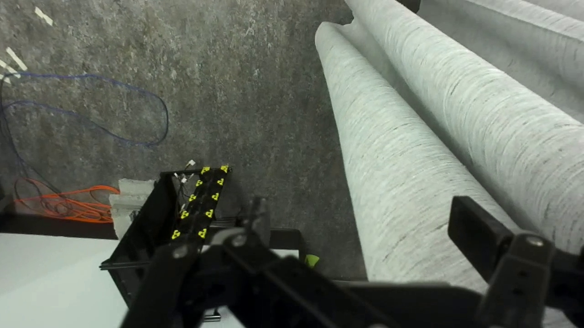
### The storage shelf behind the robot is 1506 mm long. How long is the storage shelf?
1506 mm

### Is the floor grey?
Yes, the floor is grey.

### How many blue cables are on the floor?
One

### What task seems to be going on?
Possibly handling pale folded material, but it's unclear.

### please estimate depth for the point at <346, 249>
6.4 feet

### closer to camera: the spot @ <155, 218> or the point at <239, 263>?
the point at <239, 263>

